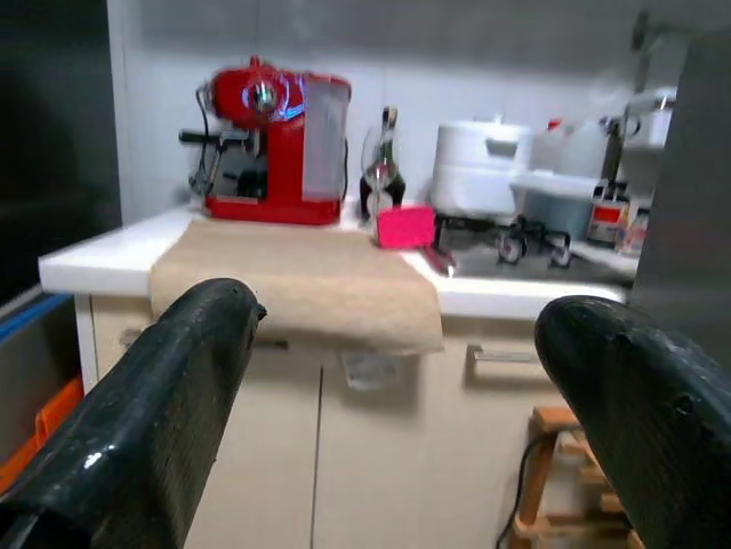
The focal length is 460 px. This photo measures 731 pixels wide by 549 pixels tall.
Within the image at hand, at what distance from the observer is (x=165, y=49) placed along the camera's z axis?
976 millimetres

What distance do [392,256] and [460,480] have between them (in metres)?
0.33

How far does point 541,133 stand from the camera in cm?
101.7

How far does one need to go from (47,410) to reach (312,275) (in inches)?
14.59

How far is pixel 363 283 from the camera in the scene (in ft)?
1.79

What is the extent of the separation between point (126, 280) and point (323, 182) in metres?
0.44

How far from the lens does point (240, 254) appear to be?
619 millimetres

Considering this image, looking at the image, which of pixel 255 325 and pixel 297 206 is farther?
pixel 297 206

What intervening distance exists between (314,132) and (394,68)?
305mm

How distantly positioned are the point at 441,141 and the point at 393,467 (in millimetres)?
585

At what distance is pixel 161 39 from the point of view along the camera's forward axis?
3.180ft

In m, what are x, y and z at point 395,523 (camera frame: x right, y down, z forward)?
(0.043, 0.369, 0.671)

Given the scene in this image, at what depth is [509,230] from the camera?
84.6cm

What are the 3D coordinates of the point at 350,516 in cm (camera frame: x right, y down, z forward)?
(-2.3, 35.6, 66.4)

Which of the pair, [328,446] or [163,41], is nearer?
[328,446]

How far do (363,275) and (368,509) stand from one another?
1.152 ft

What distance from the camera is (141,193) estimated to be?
1044mm

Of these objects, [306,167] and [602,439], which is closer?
[602,439]

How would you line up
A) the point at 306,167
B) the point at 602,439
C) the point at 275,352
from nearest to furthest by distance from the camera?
the point at 602,439 < the point at 275,352 < the point at 306,167

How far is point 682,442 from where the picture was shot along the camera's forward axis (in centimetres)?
6.3

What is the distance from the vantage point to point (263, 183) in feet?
2.92

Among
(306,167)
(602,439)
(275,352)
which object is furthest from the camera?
(306,167)

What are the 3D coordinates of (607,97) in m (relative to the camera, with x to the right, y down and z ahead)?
(0.568, -0.404, 1.087)
